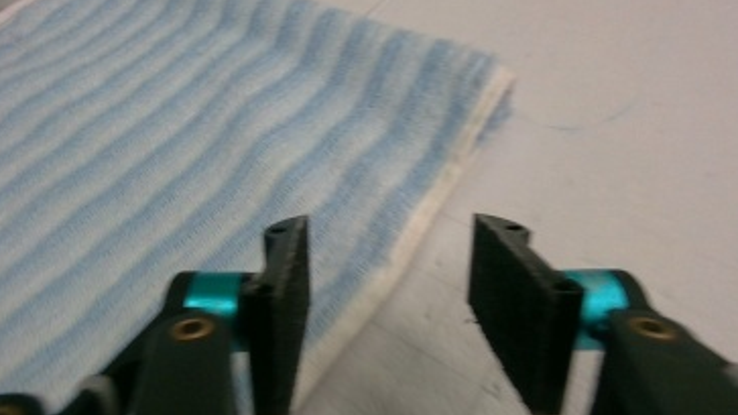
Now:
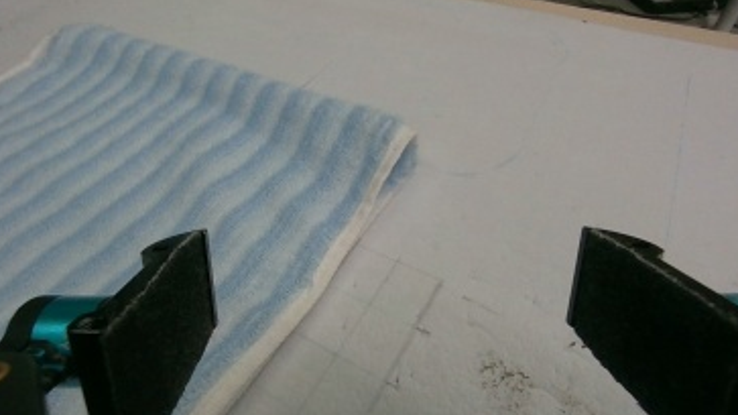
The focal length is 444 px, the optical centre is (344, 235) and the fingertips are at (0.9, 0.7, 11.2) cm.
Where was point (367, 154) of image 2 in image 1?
[452, 101]
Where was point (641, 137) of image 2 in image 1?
out of view
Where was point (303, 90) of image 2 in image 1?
[370, 19]
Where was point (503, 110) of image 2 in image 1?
[612, 49]
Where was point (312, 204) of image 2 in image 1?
[385, 162]
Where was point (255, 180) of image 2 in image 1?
[314, 130]
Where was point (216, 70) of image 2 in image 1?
out of view
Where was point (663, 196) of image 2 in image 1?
out of view
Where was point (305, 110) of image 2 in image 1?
[374, 45]
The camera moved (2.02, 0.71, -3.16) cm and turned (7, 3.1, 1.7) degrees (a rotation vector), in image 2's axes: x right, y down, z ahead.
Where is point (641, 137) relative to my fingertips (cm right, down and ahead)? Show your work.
In image 1: out of view, so can't triangulate
Depth by eye ≈ 22.9 cm
Right of the camera ≈ 15.5 cm
Down from the camera ≈ -5.1 cm
From the fingertips = (right, down, depth) − fingertips = (15.5, -5.1, 22.9) − (0.9, 0.7, 11.2) = (14.6, -5.8, 11.7) cm
Would the fingertips close on that exact spot? no
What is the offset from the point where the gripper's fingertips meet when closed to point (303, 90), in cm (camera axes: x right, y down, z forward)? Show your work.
In image 1: (370, 19)
Lens distortion: small
Without the rotation = (370, 19) rotated by (-7, -3.1, -1.7) degrees = (340, 83)
Shift in x = 340 − 303 = 37 px
Pixels from centre = 340 − 344 = -4 px
Depth = (focal length × move right − pixels from centre × move ahead) / shift = (444 × 2.02 − (-4) × (-3.16)) / 37 = (896.88 − 12.64) / 37 = 884.24 / 37 = 23.9 cm
Right of the camera = (x − centre x) × depth / focal length = (303 − 344) × 23.9 / 444 = -2.2 cm
Down from the camera = (y − centre y) × depth / focal length = (90 − 235) × 23.9 / 444 = -7.8 cm
From the fingertips = (right, down, depth) − fingertips = (-2.2, -7.8, 23.9) − (0.9, 0.7, 11.2) = (-3.1, -8.5, 12.7) cm
Would the fingertips close on that exact spot? no
